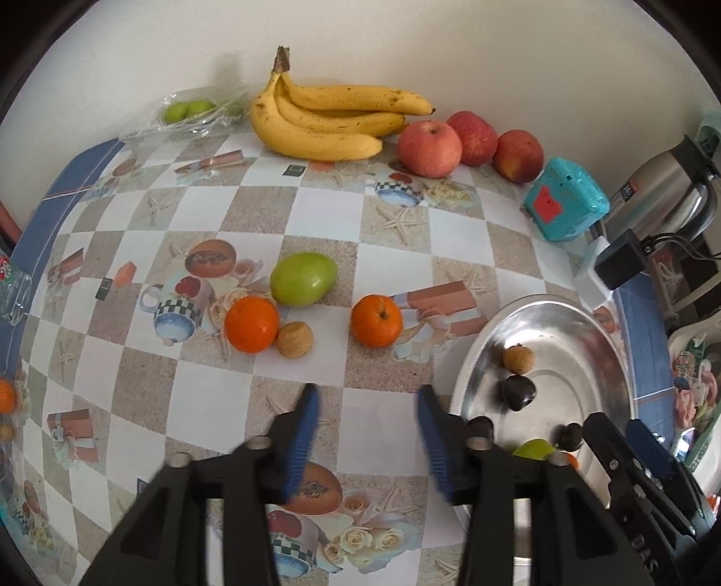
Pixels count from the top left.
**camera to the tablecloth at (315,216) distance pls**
about 0.24 m

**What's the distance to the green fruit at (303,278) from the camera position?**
about 0.18 m

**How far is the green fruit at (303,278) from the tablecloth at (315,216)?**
about 0.09 m

